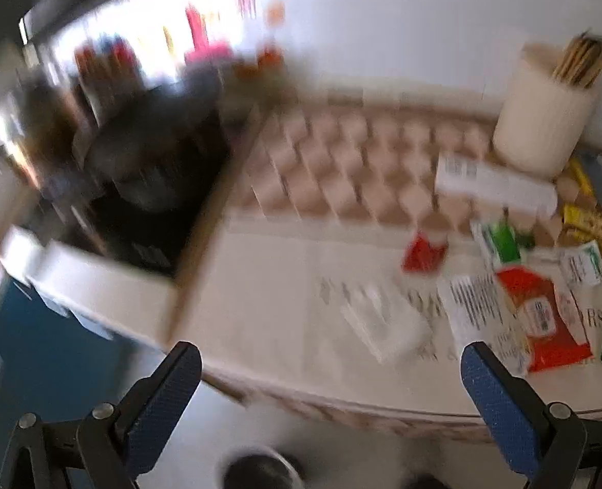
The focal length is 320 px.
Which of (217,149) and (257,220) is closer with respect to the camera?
(257,220)

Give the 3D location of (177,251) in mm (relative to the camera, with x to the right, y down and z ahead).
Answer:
(-190, 11, 458)

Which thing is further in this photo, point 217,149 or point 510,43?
point 217,149

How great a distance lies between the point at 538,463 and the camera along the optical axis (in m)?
0.045

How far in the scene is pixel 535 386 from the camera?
0.266 m

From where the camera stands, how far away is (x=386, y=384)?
0.314m

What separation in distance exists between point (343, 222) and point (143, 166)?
32.2 centimetres

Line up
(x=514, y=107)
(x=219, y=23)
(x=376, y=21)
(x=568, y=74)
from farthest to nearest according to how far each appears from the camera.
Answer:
(x=219, y=23)
(x=376, y=21)
(x=514, y=107)
(x=568, y=74)

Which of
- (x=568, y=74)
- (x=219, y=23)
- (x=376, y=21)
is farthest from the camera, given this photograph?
(x=219, y=23)

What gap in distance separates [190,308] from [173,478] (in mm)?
1019

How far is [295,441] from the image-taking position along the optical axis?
3.065 feet

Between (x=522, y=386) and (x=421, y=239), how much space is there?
0.342 m

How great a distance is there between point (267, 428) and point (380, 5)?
122.5 centimetres

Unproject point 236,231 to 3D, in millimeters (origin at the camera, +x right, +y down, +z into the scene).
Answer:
(-95, -20, 459)

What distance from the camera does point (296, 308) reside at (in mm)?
381

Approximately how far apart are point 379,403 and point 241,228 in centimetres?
30.5

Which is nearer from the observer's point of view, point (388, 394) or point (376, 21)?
point (388, 394)

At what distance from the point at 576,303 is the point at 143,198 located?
0.705 metres

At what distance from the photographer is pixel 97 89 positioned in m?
0.685

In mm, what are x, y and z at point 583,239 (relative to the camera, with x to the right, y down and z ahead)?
(440, -9, 344)

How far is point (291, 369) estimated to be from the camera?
1.122 ft

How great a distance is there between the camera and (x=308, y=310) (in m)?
0.376

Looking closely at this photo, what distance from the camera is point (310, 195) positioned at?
0.473 m
